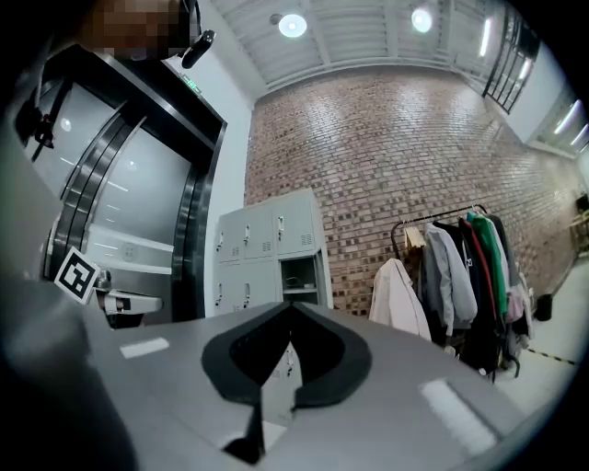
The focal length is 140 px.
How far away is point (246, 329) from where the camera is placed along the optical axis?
0.057 m
